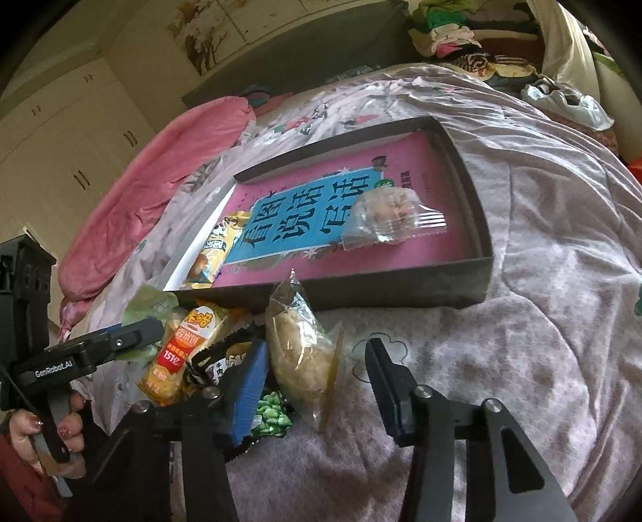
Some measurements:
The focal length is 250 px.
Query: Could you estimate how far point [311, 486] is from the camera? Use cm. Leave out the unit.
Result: 9.2
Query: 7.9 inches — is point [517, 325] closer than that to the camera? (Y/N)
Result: Y
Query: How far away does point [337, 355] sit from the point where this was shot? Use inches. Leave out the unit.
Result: 4.6
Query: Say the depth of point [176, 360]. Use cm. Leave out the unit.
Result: 14.2
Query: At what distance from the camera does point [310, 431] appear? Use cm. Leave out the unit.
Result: 11.6
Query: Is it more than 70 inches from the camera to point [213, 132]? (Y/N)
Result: N
